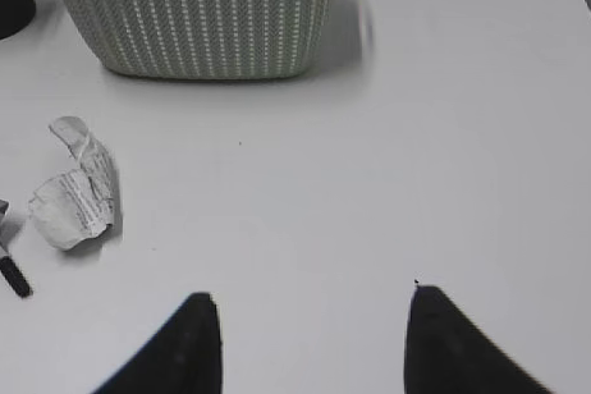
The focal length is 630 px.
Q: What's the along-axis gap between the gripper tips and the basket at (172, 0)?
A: 0.337 m
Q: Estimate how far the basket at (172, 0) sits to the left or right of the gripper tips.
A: 0.090 m left
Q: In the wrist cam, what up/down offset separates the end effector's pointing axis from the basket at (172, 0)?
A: 0.025 m up
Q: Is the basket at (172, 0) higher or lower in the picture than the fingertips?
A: higher
